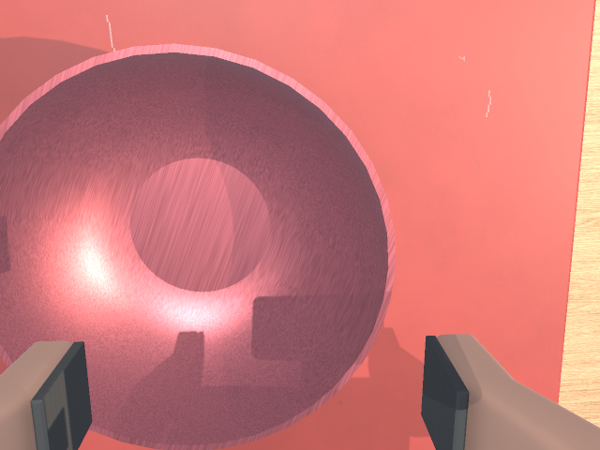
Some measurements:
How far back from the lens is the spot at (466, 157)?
about 29.7 centimetres

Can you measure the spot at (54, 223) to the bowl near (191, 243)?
about 6.5 centimetres

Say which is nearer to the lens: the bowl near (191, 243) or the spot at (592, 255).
the bowl near (191, 243)

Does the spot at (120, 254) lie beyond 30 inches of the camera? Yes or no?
no

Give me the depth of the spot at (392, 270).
about 24.4 centimetres

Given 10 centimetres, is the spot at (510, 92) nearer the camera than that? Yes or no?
no

